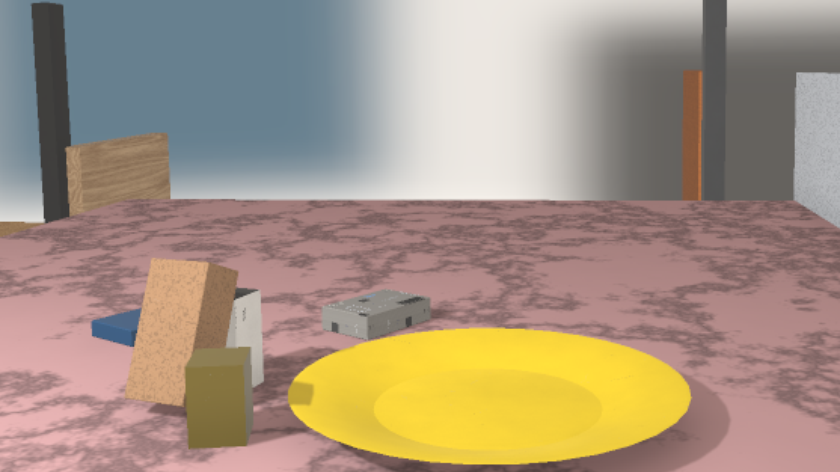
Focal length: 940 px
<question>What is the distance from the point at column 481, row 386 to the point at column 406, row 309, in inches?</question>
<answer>7.0 in</answer>
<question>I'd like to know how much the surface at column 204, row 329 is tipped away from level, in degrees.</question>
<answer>89°</answer>
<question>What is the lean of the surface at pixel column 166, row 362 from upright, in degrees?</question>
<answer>21°</answer>
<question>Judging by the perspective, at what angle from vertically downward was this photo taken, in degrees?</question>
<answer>80°</answer>
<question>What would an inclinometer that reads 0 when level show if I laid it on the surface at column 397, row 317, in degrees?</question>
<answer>89°</answer>
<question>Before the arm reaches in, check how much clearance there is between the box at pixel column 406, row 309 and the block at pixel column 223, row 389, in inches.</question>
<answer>7.5 in</answer>
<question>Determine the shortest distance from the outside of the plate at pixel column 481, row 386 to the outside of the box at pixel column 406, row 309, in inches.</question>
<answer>2.4 in</answer>
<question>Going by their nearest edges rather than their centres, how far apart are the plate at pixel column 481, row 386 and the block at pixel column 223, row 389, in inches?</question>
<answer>0.9 in</answer>
